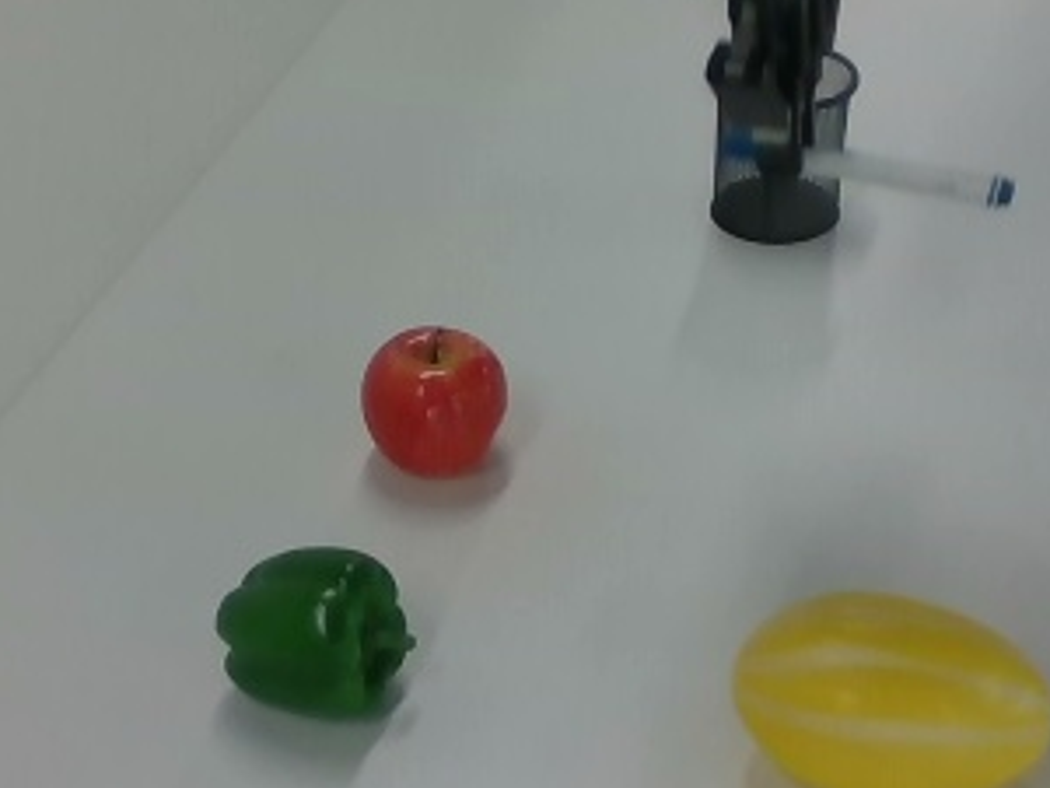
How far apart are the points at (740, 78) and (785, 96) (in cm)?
5.6
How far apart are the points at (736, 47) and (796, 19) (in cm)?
3.6
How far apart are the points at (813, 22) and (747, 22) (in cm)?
5.6
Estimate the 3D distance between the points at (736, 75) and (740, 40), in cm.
1.8
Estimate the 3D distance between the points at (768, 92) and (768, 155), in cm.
6.6
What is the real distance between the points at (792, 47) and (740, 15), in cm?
3.6
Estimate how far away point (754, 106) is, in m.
0.99
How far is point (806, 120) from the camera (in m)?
1.06
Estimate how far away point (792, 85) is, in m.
1.01
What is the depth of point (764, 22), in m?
0.97
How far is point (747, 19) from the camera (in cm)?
98.0
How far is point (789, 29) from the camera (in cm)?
99.6
